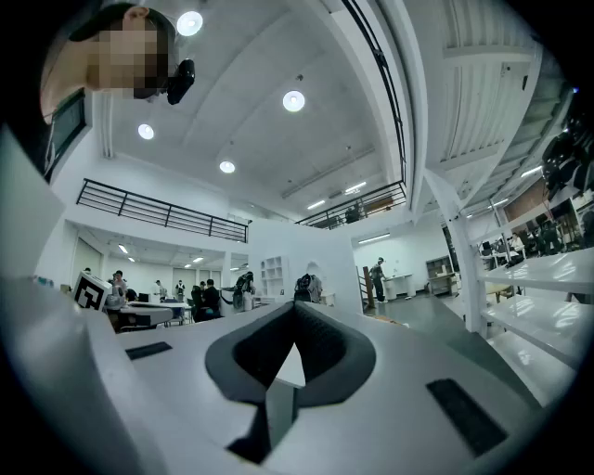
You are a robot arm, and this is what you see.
**Question:** By how much does the camera's distance to the point at 338,177 exceed its distance to the point at 303,239?
**Answer:** Close to 10.0 ft.

**Question:** Could you estimate how far the point at 380,269 is from the camera?
**Answer:** Approximately 14.5 ft.

**Question:** I want to know how far the point at 390,232 is from the point at 276,248.
**Answer:** Estimated: 14.2 ft.

**Question:** Ranking the point at 367,306 and the point at 377,201 by distance from the camera, which comes out farther?
**Answer:** the point at 377,201

**Question:** What distance is there between the point at 367,306 and the point at 303,239?
**Answer:** About 9.3 ft, straight-line.

